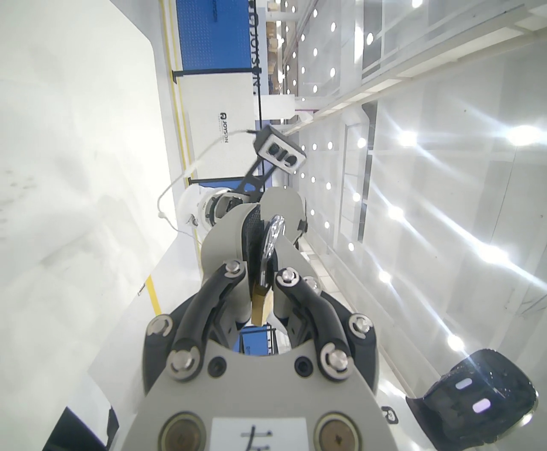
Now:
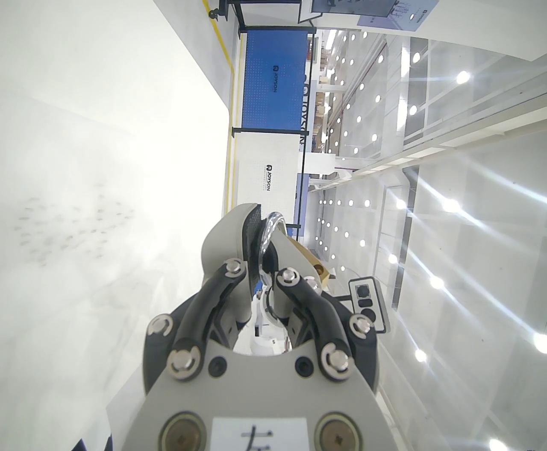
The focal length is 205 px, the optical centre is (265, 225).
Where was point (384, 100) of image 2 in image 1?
[340, 28]
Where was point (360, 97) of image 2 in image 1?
[315, 26]
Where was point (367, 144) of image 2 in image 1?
[326, 80]
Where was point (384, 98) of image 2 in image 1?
[340, 26]
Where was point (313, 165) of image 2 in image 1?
[272, 110]
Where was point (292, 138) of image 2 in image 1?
[243, 79]
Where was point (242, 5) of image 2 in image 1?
out of view
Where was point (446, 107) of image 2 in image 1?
[402, 34]
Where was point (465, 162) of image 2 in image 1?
[421, 93]
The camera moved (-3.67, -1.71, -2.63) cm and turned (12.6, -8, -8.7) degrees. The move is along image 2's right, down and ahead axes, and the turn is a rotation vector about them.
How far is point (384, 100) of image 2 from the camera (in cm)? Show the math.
Same point in image 1: (340, 28)
Lens distortion: too large to triangulate
Depth by eye: about 848.1 cm
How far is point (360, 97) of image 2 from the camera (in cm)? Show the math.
Same point in image 1: (315, 26)
Lens distortion: too large to triangulate
Depth by eye: about 981.8 cm
